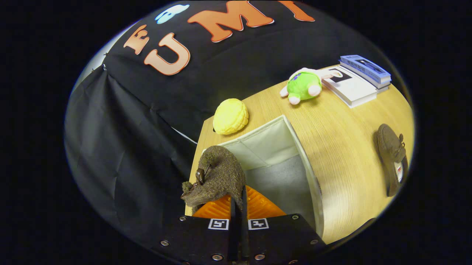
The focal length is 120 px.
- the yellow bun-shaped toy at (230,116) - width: 145 millimetres
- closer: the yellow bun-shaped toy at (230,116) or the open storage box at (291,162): The open storage box
